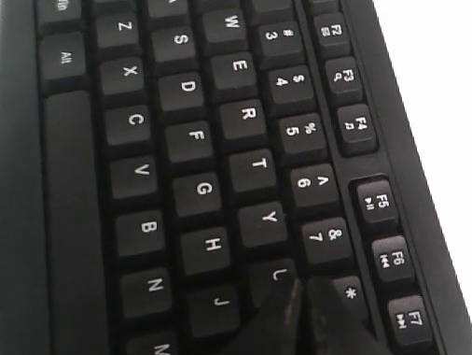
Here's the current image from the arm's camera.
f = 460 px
lateral and vertical gripper move to the keyboard at 216,149	left 1.1 inches and up 1.4 inches
forward reach from fingertips to the keyboard at 216,149	2.2 inches
